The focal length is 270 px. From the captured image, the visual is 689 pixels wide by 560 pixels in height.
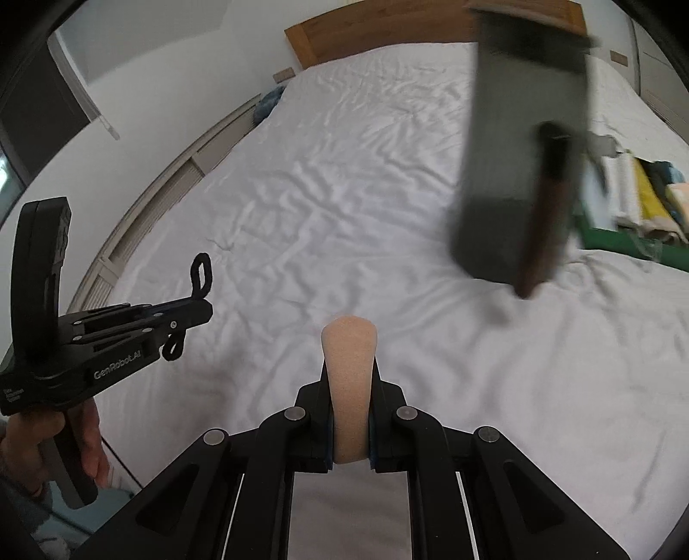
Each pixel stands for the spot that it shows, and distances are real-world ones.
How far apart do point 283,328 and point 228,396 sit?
0.086m

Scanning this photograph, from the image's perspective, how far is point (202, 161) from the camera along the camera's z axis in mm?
1162

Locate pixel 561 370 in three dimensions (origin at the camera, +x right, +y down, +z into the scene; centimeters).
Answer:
(15.3, 5.7, 13.2)

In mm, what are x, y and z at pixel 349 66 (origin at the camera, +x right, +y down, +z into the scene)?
(27, -925, 821)

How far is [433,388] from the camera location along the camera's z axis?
16.5cm

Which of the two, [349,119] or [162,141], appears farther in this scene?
[162,141]

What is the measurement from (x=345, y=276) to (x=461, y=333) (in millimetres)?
120

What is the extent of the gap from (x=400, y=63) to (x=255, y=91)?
1.117 meters

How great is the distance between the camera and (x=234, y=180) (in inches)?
21.43

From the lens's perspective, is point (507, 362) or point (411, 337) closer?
point (507, 362)

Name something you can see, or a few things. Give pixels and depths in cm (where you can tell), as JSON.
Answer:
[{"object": "blurred dark container", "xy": [521, 142]}, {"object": "beige sponge", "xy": [349, 379], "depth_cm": 9.2}]

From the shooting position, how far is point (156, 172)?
36.57 inches

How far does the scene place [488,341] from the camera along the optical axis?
0.554ft

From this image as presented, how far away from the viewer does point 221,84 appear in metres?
1.096

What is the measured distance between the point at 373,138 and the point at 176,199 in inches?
44.35

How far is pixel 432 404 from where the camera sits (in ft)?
0.523

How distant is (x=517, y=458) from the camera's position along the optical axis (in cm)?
5.0

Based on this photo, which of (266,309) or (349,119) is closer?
(266,309)
